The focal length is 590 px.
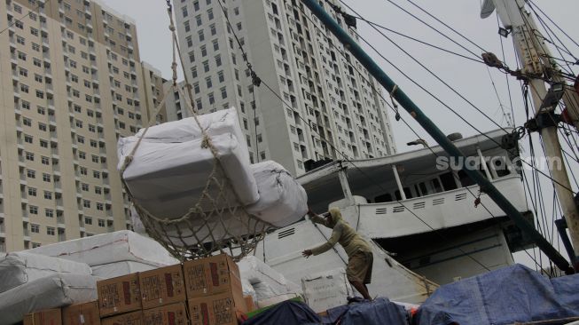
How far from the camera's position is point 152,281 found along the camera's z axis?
6.56 m

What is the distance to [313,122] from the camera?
60438 millimetres

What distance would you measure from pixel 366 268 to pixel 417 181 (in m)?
14.5

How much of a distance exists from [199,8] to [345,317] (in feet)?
202

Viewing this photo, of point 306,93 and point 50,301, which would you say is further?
point 306,93

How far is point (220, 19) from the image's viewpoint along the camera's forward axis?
61750 mm

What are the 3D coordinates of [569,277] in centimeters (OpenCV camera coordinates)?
(306, 125, 645)

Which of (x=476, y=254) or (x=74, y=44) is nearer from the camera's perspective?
(x=476, y=254)

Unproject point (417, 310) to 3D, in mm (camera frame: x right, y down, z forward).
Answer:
(1379, 1594, 6387)

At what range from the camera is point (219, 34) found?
202 feet

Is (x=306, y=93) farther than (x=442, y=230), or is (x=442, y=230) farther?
(x=306, y=93)

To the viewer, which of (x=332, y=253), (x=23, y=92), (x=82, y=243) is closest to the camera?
(x=82, y=243)

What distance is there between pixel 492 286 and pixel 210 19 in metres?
59.5

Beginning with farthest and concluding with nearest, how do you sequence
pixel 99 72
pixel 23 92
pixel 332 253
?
1. pixel 99 72
2. pixel 23 92
3. pixel 332 253

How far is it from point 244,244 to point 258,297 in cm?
381

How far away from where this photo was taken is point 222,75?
6084cm

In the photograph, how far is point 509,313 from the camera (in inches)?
245

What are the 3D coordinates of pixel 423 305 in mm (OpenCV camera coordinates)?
(1451, 1552, 6410)

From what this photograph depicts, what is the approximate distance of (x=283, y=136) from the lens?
184 ft

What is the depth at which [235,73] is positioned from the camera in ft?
200

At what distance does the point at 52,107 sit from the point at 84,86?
21.8ft

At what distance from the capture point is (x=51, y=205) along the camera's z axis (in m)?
56.2

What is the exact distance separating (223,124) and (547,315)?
13.0ft
